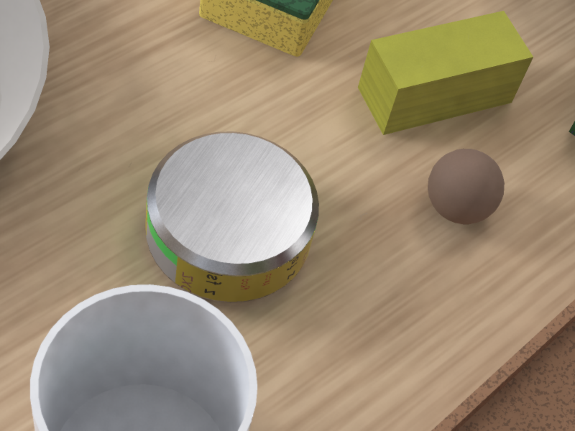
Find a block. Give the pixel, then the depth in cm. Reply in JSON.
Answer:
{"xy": [443, 71], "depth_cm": 60.4}

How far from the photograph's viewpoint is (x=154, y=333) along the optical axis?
1.572 ft

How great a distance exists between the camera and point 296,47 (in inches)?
25.25

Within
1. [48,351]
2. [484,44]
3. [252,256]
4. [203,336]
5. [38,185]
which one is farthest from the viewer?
[484,44]

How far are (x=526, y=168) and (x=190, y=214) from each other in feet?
0.662

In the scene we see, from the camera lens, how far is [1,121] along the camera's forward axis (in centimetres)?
58.6

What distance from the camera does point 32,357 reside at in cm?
52.7

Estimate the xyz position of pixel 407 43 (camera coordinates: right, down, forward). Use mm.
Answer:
(66, -94, 612)

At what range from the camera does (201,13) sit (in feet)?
2.138

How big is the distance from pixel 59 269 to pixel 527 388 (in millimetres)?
237

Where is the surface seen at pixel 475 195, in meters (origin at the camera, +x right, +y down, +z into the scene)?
(0.096, -0.010, 0.571)

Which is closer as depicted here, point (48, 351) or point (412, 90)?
point (48, 351)

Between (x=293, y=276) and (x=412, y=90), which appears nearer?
(x=293, y=276)

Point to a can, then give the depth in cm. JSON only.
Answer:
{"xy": [231, 216], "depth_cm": 54.2}

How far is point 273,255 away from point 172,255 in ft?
0.159

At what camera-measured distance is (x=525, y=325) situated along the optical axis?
572 millimetres

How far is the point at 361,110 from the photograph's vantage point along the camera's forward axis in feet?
2.082

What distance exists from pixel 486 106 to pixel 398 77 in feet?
0.242

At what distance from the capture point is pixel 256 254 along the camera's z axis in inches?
20.97
